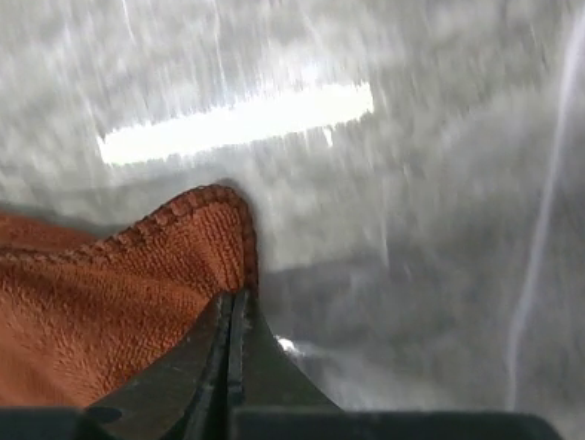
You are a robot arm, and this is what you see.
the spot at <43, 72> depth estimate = 15.2 centimetres
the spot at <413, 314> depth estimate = 13.8 centimetres
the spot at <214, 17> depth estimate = 13.5 centimetres
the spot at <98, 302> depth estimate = 16.1 centimetres
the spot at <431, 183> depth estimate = 12.9 centimetres
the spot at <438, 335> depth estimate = 13.7 centimetres
